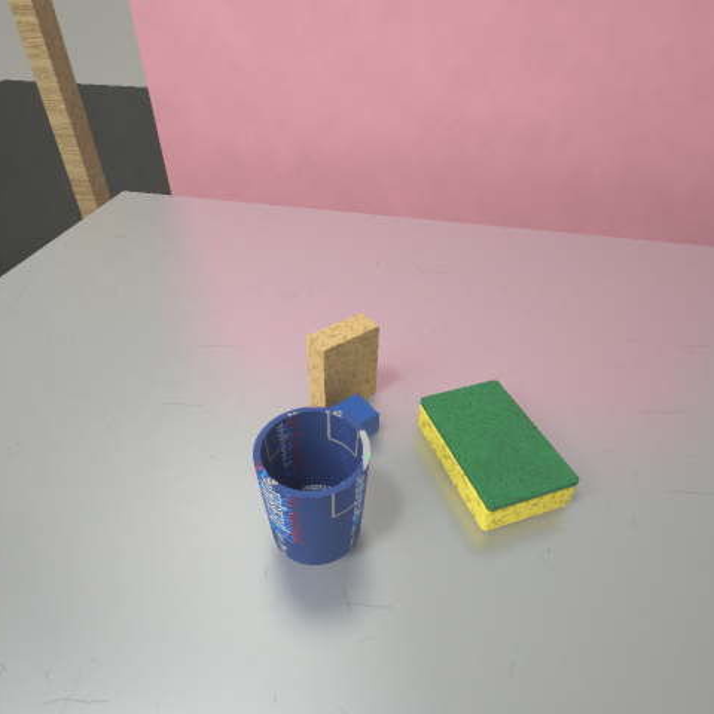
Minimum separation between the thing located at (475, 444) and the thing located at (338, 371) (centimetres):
4.6
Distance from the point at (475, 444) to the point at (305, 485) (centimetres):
12.1
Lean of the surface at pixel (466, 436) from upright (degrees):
90
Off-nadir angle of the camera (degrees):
50
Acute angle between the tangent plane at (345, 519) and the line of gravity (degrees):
3
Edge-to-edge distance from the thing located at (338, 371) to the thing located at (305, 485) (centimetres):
6.0
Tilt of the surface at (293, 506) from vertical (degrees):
2
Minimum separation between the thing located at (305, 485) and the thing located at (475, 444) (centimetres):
6.9
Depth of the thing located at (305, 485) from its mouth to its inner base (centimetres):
6.9
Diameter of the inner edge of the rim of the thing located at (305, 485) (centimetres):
5.8
